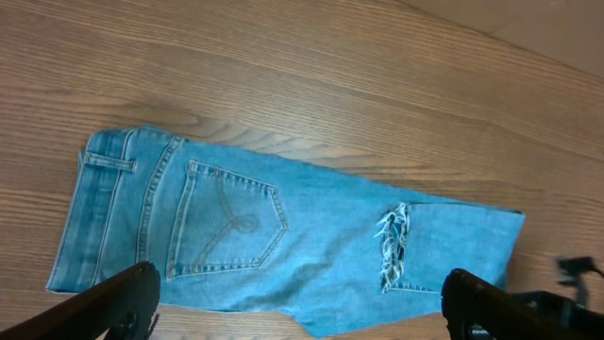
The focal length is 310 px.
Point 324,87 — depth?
46.1 cm

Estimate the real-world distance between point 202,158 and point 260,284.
19.0 cm

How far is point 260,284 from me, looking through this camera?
42.3 cm

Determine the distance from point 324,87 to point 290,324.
35.0 cm

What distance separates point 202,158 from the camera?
40.5 cm

